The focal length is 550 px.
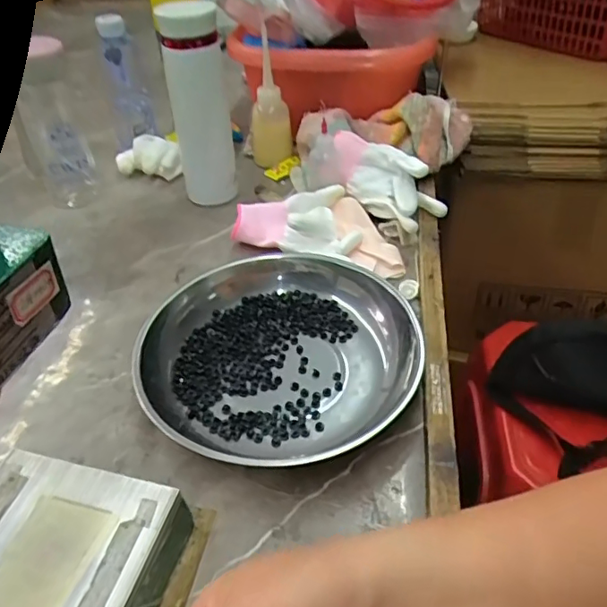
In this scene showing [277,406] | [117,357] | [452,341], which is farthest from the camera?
[452,341]

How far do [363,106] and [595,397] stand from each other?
44.6 centimetres

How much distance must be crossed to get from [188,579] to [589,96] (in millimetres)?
681

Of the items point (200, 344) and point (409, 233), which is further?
point (409, 233)

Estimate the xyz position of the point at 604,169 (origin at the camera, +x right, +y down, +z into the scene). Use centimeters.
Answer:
(35.4, -15.7, 64.9)

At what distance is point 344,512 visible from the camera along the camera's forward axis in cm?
37.4

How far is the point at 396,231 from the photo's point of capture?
0.597 metres

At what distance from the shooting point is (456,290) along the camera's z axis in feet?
2.594

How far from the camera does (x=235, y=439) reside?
16.49 inches

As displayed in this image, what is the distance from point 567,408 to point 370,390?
12.08 inches

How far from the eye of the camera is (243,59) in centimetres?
74.0

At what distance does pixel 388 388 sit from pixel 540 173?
0.381 metres

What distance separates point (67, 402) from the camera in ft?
1.496

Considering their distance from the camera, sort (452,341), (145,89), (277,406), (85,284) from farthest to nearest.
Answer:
(452,341) → (145,89) → (85,284) → (277,406)

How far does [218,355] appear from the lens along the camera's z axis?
48.1cm

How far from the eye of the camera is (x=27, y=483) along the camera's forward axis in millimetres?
344

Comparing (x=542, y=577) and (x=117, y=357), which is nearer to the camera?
(x=542, y=577)

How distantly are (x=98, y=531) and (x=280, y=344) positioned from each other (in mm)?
220

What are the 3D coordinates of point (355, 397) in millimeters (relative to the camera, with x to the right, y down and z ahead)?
(42, 76, 446)

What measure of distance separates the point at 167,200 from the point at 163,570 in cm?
46.8

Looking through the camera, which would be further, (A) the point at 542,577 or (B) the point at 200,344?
(B) the point at 200,344

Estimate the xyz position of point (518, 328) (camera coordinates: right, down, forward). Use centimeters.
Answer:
(28.8, 3.3, 73.7)

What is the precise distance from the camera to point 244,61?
0.742m
